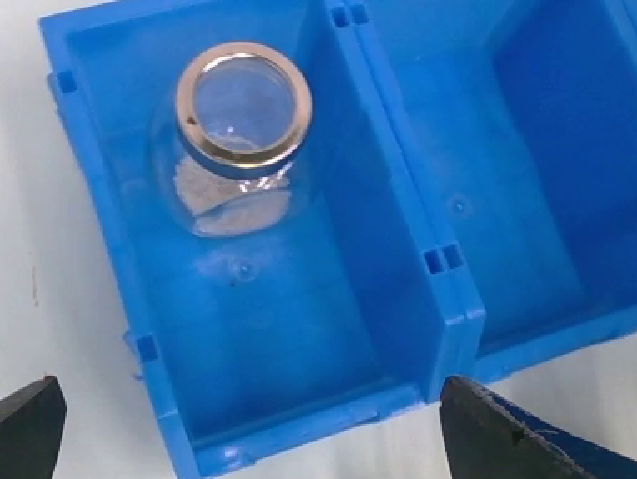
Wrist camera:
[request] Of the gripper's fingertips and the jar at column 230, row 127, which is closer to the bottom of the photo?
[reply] The gripper's fingertips are closer to the bottom edge than the jar at column 230, row 127.
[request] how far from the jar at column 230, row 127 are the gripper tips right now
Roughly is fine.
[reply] About 8 in straight-line.
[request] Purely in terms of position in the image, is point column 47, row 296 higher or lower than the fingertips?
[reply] Point column 47, row 296 is higher in the image.
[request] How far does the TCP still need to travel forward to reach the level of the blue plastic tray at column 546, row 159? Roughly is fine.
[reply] 11 in or so.
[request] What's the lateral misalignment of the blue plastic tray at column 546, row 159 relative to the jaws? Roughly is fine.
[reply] 8 in right, roughly.
